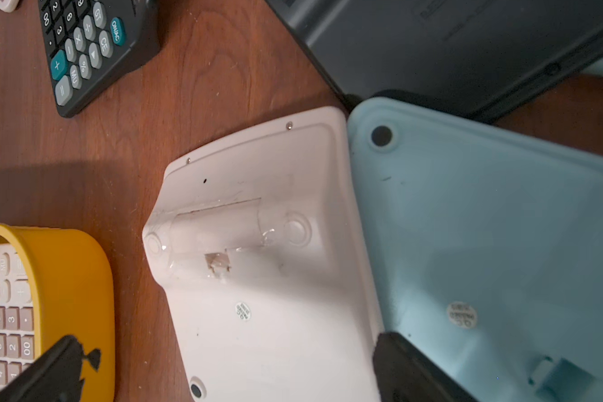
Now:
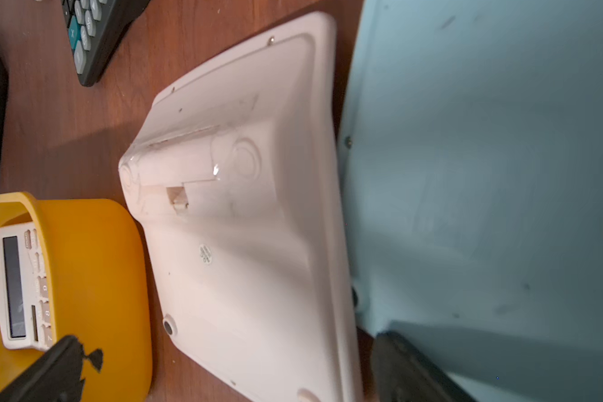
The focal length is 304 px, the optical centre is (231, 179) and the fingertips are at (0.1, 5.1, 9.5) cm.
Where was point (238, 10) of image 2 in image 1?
[235, 99]
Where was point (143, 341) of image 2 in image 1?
[110, 365]
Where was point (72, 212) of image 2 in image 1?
[51, 243]
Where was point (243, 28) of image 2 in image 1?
[238, 115]
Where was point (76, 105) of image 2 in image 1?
[44, 129]
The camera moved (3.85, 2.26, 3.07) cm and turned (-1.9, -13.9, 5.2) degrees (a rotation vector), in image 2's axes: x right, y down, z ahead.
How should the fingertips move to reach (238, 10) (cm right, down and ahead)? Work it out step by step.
Same point in image 1: (235, 99)
Lens distortion: small
Corrected for the turn = (235, 99) rotated by (1.9, 13.9, -5.2) degrees = (303, 82)
Disparity in y = 82 - 10 = 72 px
Pixels from centre = 82 - 179 = -97 px
Depth = (focal length · move down - pixels from centre · move ahead) / disparity = (304 · 2.26 - (-97) · 3.07) / 72 = (687.04 - (-297.79)) / 72 = 984.83 / 72 = 13.7 cm
Right of the camera ≈ 0.3 cm
Down from the camera ≈ -7.1 cm
Offset = (right, down, depth) - fingertips = (0.3, -7.1, 13.7) - (0.1, 5.1, 9.5) = (0.2, -12.2, 4.2) cm
Would closing now pinch that exact spot? no
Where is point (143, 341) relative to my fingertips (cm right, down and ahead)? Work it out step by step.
Same point in image 1: (110, 365)
Lens distortion: small
Corrected for the turn = (110, 365) rotated by (1.9, 13.9, -5.2) degrees = (206, 348)
Disparity in x = 206 - 143 = 63 px
Pixels from centre = 206 - 231 = -25 px
Depth = (focal length · move right - pixels from centre · move ahead) / disparity = (304 · 3.85 - (-25) · 3.07) / 63 = (1170.4 - (-76.75)) / 63 = 1247.15 / 63 = 19.8 cm
Right of the camera ≈ -5.7 cm
Down from the camera ≈ 9.8 cm
Offset = (right, down, depth) - fingertips = (-5.7, 9.8, 19.8) - (0.1, 5.1, 9.5) = (-5.8, 4.7, 10.3) cm
Would closing now pinch that exact spot? no
